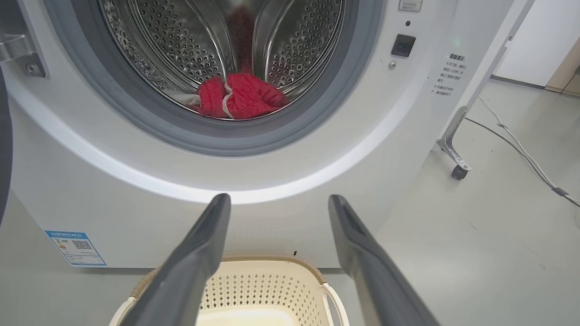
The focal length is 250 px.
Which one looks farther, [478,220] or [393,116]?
[478,220]

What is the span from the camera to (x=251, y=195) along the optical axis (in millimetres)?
364

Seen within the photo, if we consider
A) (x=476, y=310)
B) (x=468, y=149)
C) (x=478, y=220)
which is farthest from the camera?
(x=468, y=149)

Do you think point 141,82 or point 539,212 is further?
point 539,212

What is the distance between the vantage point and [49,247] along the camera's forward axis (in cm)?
45.3

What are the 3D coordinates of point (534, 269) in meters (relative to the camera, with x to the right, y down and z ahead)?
(0.648, 0.283, 0.643)

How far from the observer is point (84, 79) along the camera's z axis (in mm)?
256

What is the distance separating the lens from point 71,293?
1.328 ft

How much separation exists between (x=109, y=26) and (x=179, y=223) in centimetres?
27.7

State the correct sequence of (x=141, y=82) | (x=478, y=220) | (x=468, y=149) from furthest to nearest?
(x=468, y=149) > (x=478, y=220) > (x=141, y=82)

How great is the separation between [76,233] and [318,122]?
16.16 inches

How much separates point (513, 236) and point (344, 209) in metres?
0.936

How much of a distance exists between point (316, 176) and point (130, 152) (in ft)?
0.823

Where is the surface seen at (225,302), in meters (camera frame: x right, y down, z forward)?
(-0.109, 0.237, 0.417)

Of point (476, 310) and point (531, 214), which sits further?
point (531, 214)

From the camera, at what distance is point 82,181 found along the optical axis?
0.313 m

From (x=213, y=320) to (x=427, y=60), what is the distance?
0.490 metres

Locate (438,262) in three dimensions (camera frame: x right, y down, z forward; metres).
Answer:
(0.363, 0.245, 0.612)

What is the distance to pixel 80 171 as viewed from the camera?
0.304 m

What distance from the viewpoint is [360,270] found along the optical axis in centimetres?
7.0

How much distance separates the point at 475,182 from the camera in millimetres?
940

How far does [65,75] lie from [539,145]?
1.981 meters

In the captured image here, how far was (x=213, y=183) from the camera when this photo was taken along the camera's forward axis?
0.356 m
